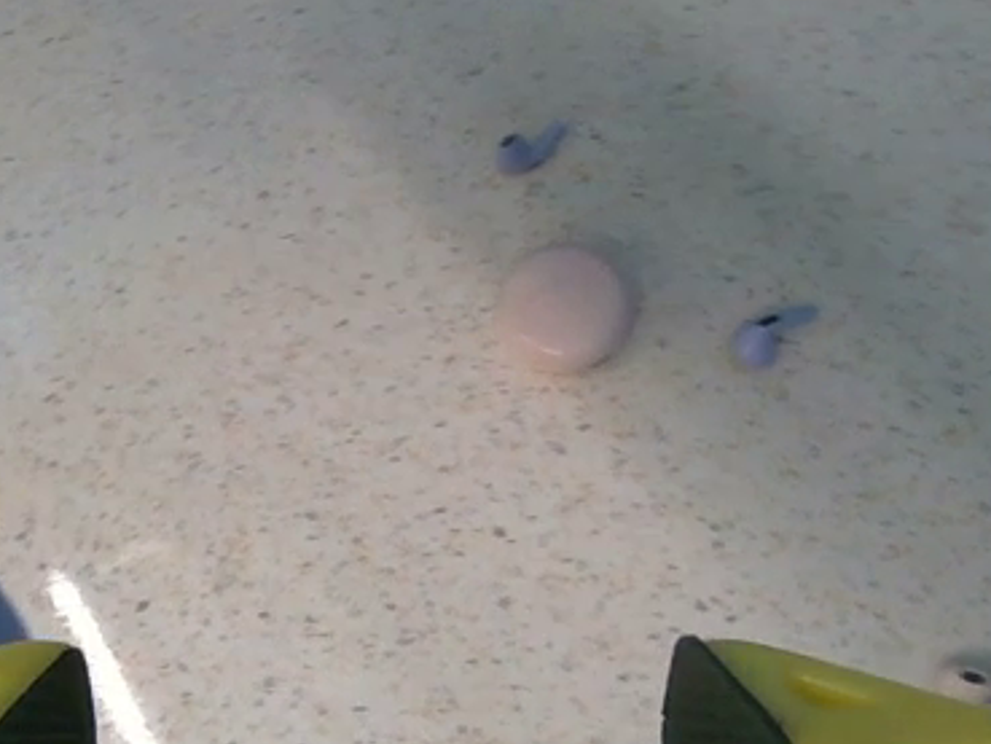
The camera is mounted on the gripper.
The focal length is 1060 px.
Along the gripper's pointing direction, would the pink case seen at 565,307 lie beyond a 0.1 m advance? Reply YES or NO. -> YES
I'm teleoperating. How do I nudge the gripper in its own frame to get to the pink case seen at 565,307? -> 0.070 m to the right / 0.097 m down / 0.270 m forward
